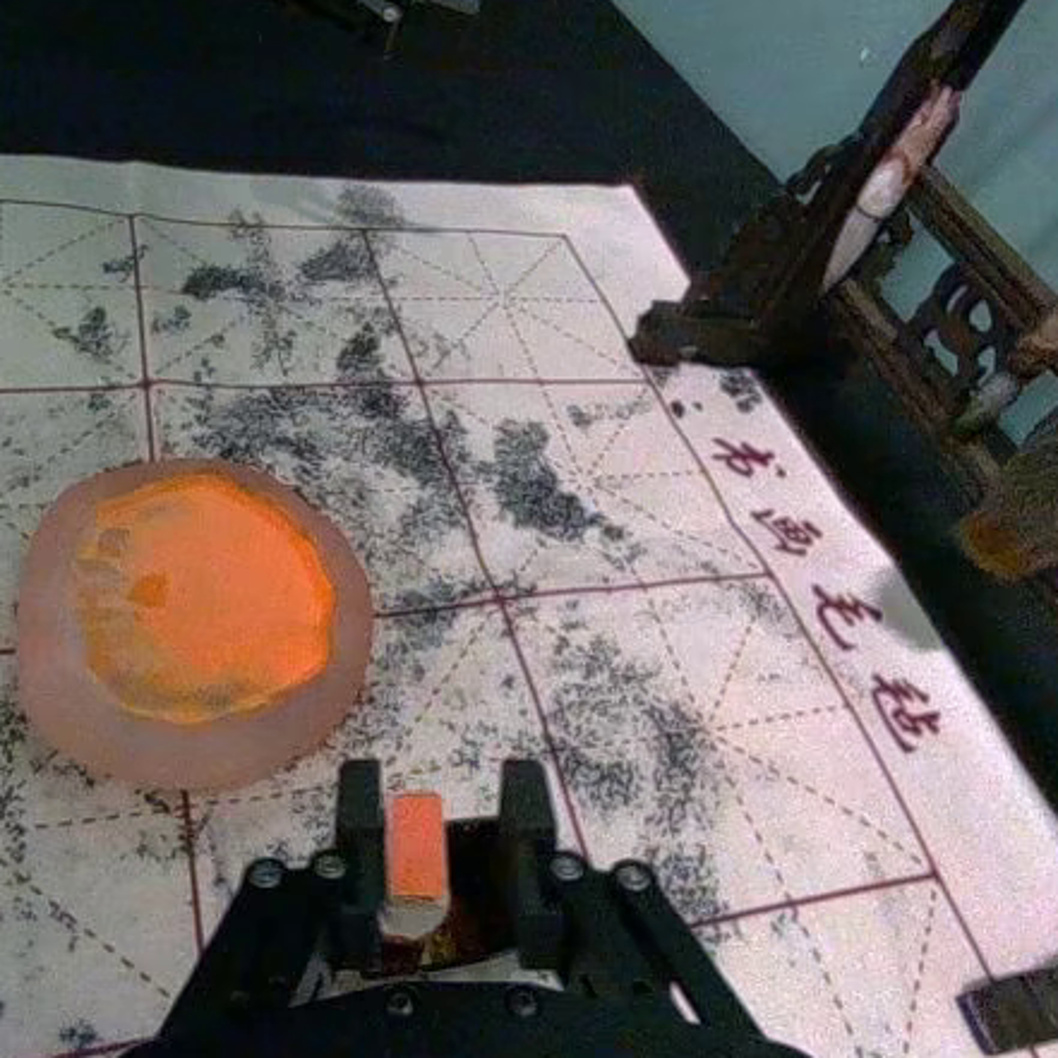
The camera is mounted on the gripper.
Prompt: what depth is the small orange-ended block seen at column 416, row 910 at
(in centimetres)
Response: 13.9 cm

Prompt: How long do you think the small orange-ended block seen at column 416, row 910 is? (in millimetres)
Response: 21 mm

